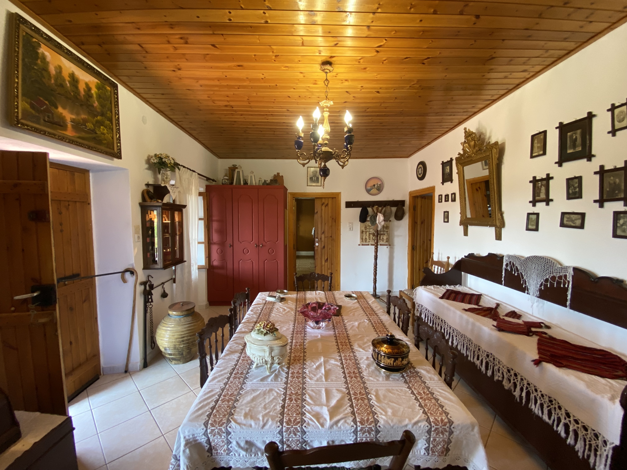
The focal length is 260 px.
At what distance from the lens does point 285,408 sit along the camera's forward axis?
104 cm

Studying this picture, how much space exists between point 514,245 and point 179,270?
370 cm

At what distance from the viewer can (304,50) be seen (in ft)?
5.97

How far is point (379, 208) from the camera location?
15.3 ft

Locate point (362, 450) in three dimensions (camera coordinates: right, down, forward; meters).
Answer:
(0.15, 0.68, 0.81)

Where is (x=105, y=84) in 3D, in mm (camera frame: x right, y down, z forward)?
(-1655, -1200, 2031)

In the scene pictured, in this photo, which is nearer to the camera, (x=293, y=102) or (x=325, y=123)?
(x=325, y=123)

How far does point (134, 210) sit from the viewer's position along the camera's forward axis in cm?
238

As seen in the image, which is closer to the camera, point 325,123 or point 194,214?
point 325,123

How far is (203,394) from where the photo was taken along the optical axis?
112 centimetres

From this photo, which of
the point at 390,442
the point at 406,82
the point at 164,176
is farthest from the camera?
the point at 164,176

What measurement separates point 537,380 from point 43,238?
10.4ft

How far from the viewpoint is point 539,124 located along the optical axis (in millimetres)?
2092

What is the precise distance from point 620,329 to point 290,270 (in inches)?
164

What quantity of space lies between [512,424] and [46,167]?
3.50 m

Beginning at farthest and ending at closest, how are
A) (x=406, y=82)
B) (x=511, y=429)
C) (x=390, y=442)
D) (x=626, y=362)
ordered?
(x=406, y=82)
(x=511, y=429)
(x=626, y=362)
(x=390, y=442)

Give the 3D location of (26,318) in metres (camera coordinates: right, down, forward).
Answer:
(-1.79, 0.52, 1.60)

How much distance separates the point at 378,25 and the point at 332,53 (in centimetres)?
38

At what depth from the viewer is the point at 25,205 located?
1.59 meters

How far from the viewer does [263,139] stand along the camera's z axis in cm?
370

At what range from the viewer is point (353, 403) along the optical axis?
1072 millimetres

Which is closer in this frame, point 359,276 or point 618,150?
point 618,150

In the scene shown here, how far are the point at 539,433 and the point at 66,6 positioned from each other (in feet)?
12.3
